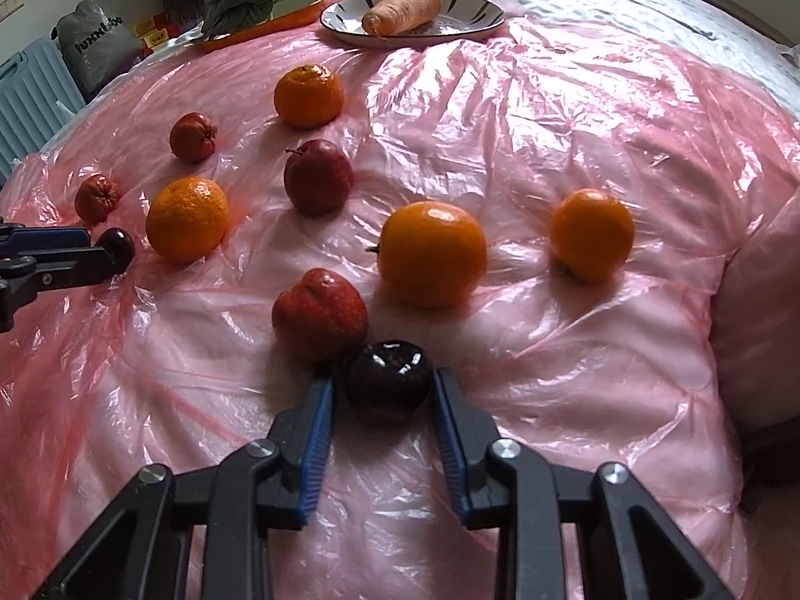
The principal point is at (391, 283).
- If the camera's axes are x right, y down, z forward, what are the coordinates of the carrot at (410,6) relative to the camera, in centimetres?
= [2.6, -25.1, 26.6]
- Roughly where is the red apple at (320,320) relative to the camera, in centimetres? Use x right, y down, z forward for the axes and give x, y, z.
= [-1.9, 1.2, 11.4]
